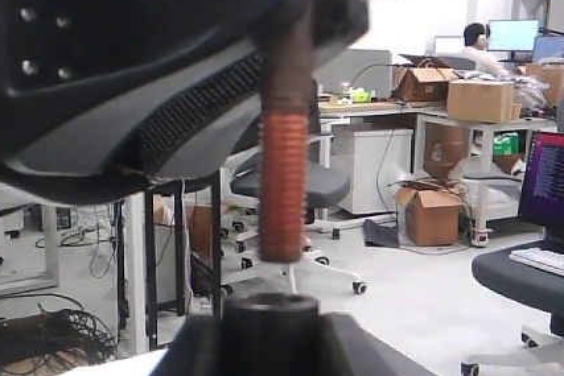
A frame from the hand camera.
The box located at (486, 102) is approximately twenty centimetres in width.
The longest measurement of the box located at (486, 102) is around thirty-three centimetres.
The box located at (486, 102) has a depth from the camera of three hundred thirty-six centimetres.
